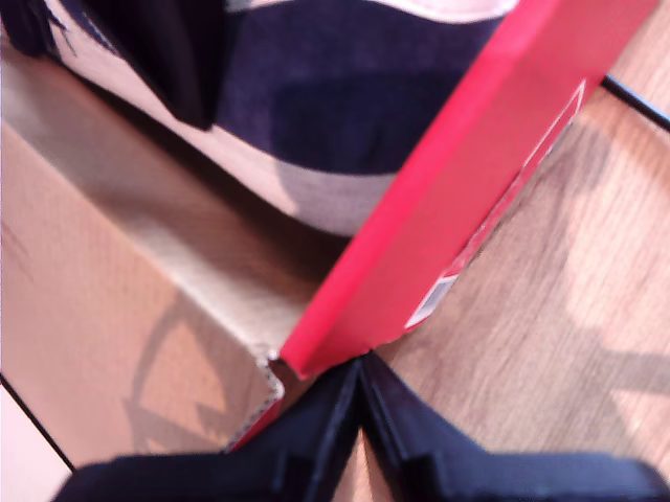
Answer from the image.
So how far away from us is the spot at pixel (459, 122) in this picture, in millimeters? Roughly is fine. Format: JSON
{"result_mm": 79}
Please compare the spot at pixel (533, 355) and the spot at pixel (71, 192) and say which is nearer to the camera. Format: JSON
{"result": "spot at pixel (71, 192)"}
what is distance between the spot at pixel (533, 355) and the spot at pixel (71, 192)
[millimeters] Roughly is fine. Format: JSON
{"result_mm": 158}
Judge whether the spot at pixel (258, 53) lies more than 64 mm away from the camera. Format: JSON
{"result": true}
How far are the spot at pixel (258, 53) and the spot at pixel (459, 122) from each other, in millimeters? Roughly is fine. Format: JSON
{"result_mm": 52}
